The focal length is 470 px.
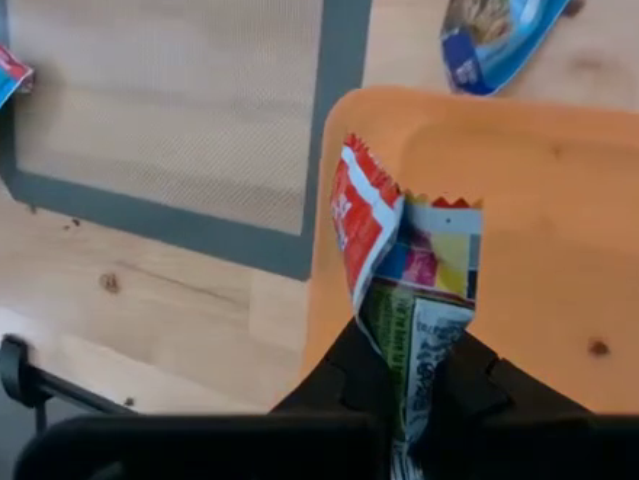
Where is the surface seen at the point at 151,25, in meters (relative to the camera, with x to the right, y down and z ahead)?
(-0.098, -0.126, 0.280)

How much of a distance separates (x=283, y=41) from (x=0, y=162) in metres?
0.26

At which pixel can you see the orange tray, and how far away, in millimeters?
[638,221], 184 millimeters

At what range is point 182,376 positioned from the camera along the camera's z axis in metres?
0.32

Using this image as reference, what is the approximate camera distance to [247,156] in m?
0.27

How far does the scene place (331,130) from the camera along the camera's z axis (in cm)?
23.7

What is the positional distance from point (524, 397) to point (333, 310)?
19.9cm

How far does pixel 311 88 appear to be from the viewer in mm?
240

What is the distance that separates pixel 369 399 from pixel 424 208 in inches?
1.27

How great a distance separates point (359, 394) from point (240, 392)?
255 millimetres

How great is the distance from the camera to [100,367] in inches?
14.21

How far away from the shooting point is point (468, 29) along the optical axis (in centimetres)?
17.7

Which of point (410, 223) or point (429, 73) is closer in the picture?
point (410, 223)

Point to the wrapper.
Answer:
[376, 221]

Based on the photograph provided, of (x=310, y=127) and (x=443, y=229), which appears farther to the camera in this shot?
(x=310, y=127)

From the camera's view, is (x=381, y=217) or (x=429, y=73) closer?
(x=381, y=217)

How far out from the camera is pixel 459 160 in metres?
0.21

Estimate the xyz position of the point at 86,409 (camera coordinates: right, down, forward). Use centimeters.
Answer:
(-18.2, 13.3, 37.9)

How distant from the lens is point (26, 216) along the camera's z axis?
0.37 m
